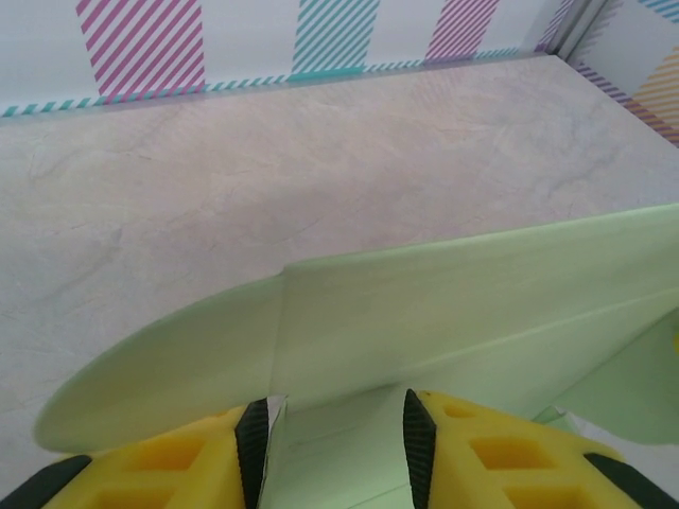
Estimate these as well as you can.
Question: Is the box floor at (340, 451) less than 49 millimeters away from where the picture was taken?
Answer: No

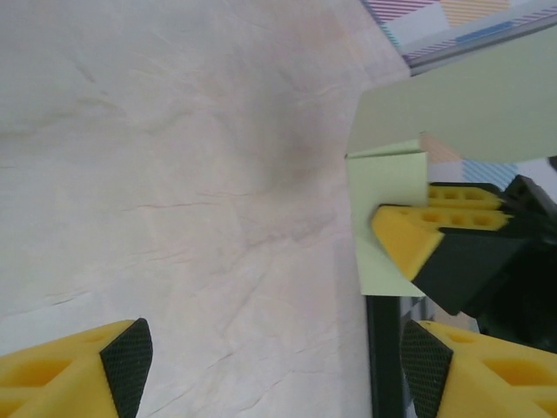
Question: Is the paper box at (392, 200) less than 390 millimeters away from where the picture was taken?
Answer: Yes

